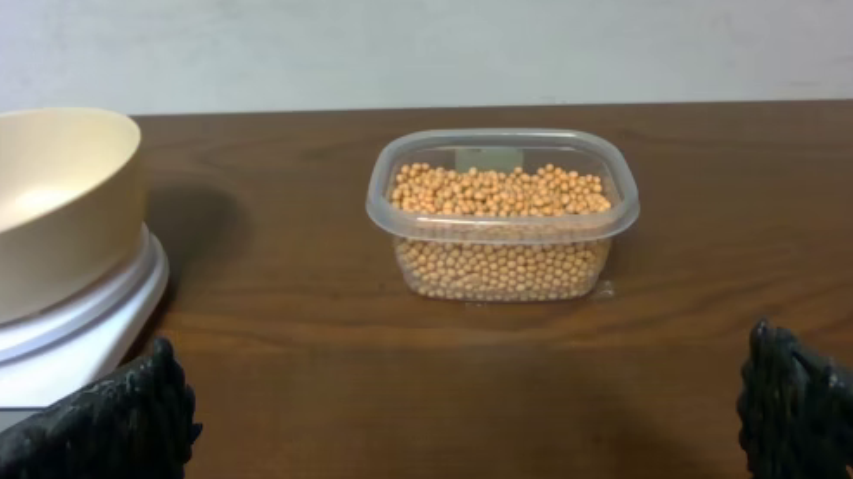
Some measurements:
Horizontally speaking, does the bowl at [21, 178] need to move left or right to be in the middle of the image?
right
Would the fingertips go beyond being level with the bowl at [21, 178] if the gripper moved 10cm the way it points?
Nope.
